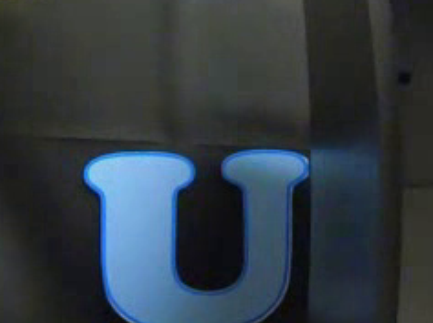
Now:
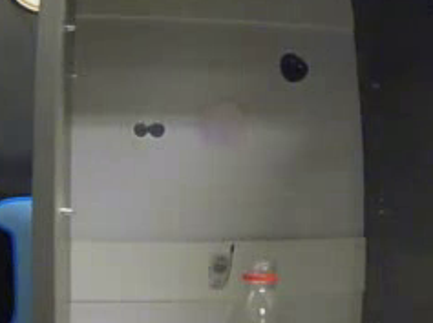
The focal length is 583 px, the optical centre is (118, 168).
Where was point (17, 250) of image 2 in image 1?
[252, 205]
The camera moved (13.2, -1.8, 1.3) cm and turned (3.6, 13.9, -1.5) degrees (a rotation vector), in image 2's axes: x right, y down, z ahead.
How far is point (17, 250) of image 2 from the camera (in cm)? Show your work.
In image 1: (252, 205)
Lens distortion: too large to triangulate
Depth ≈ 81.3 cm
